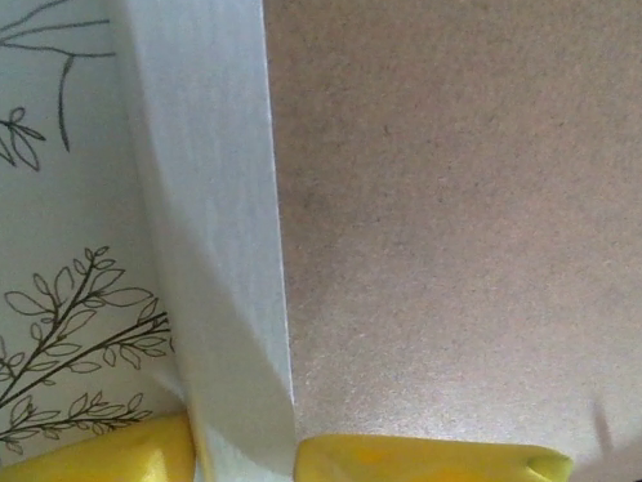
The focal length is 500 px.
When you look at this photo, can you tell me which of the two, pixel (536, 212) or pixel (625, 302), is positioned farther away from the camera that took it?
Answer: Pixel (625, 302)
farther from camera: pixel (547, 98) or pixel (23, 231)?
Answer: Pixel (547, 98)
Distance of pixel (637, 251) from the lens? A rough figure will do.
Answer: 5 inches
So how far away from us is pixel (330, 254) in this picture? A rough figure will do.
Answer: 4 inches
Would pixel (351, 456) be more than 2 inches from the camera in this shot?
Answer: Yes
